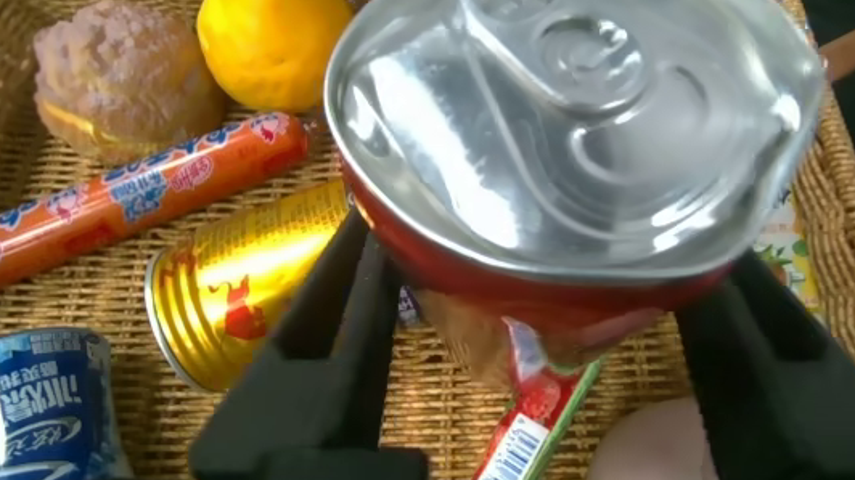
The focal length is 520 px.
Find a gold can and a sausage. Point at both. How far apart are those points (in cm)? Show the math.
Gold can: at (224, 281), depth ≈ 19.4 cm
Sausage: at (148, 191), depth ≈ 23.3 cm
Gap across the image ≈ 6.5 cm
Depth gap = 23.3 - 19.4 = 3.9 cm
Distance = √(gap across the image² + depth gap²) = √(6.5² + 3.9²) = 7.6 cm
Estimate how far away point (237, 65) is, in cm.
23.6
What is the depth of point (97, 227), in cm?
22.9
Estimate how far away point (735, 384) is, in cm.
9.2
